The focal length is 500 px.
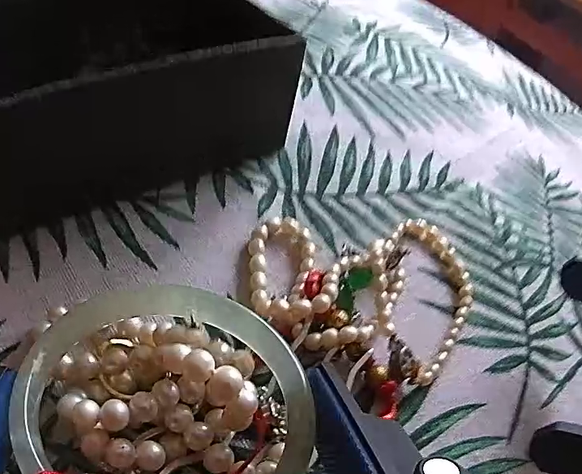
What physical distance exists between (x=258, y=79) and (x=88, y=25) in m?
0.117

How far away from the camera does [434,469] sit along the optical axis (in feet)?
0.258

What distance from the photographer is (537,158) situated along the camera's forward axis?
10.84 inches

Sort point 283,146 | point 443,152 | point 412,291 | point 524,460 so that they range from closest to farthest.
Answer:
point 524,460
point 412,291
point 283,146
point 443,152

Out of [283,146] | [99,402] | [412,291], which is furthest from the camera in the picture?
[283,146]

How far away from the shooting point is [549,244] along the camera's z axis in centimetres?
22.2

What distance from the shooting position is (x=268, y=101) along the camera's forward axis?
7.59 inches

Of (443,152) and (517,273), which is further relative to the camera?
(443,152)

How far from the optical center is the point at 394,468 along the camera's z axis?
0.269 feet

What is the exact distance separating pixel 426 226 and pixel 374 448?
0.434 ft

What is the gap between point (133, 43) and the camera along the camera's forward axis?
0.799 feet

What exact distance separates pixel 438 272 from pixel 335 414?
0.107m

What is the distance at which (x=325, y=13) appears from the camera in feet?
1.159

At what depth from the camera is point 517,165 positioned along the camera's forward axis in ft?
0.860

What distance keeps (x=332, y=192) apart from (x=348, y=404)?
122 millimetres

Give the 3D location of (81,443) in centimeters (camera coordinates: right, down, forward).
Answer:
(-4.9, 5.1, 10.6)

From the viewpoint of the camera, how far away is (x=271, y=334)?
0.124 m

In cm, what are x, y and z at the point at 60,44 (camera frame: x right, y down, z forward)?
(-11.4, -10.2, 22.4)

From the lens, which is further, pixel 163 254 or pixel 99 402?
pixel 163 254

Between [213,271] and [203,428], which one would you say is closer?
[203,428]

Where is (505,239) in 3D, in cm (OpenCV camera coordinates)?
(10.0, 0.1, 21.6)

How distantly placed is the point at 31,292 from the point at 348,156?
5.92 inches

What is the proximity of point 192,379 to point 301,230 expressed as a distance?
8.4 cm
